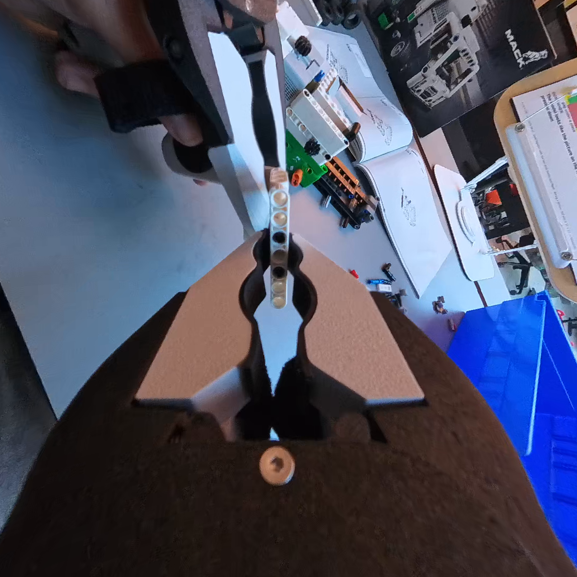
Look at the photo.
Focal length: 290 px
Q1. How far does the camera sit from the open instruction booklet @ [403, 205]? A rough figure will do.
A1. about 0.40 metres

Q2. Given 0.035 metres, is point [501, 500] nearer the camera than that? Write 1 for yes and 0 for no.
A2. 0

